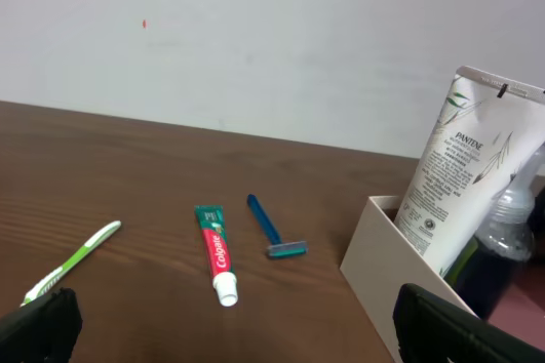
Prompt: To keep the toothbrush at pixel <47, 283> from colliding with the white lotion tube at pixel <495, 126>, which sideways direction in the image should it not be moved, left or right?
Response: Right

Prompt: Taking x as the pixel column, increasing rightward, which object would argmax over x return: the toothbrush at pixel <47, 283> or the white lotion tube at pixel <495, 126>?
Response: The white lotion tube

